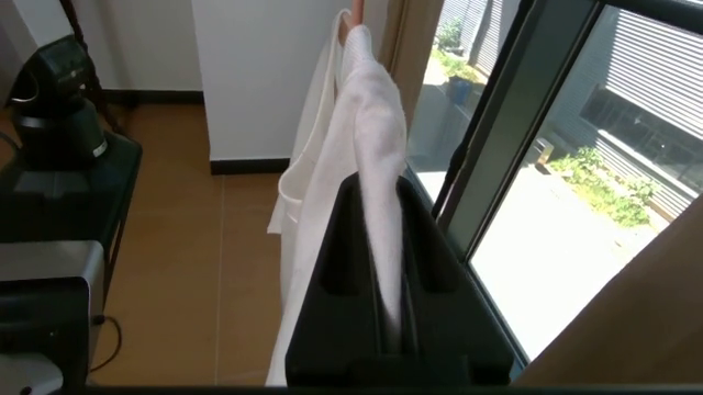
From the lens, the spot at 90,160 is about 0.37 meters away.
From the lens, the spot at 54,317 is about 0.29 meters away.
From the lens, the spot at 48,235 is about 0.33 meters away.
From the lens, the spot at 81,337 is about 0.29 meters away.
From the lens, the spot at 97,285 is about 0.32 meters away.
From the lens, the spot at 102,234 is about 0.34 meters away.
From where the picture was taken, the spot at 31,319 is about 0.29 meters away.
